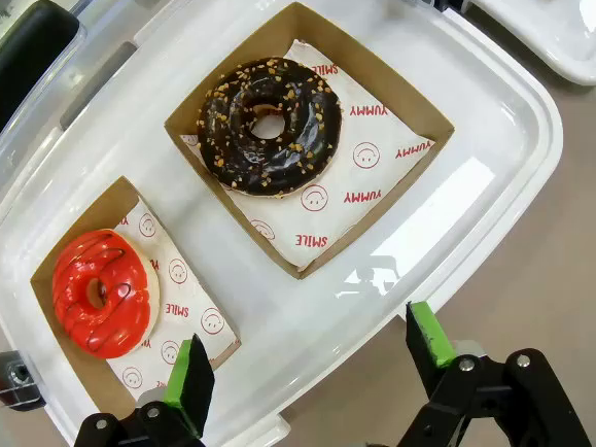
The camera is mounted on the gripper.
In photo terms, if a rope tied to the red-glazed donut at (100, 267) is pulled leftwards, does the red-glazed donut at (100, 267) move away from the centre or toward the centre?
(A) toward the centre
(B) away from the centre
(B)
Taking x to grow rightward, would the offset dx = x_object - x_centre for the red-glazed donut at (100, 267) be positive or negative?
(A) positive
(B) negative
(B)
Sweeping your gaze up the frame from its lower edge, which would you notice first, the chocolate donut at (274, 86) or the red-glazed donut at (100, 267)?
(A) the red-glazed donut
(B) the chocolate donut
(A)
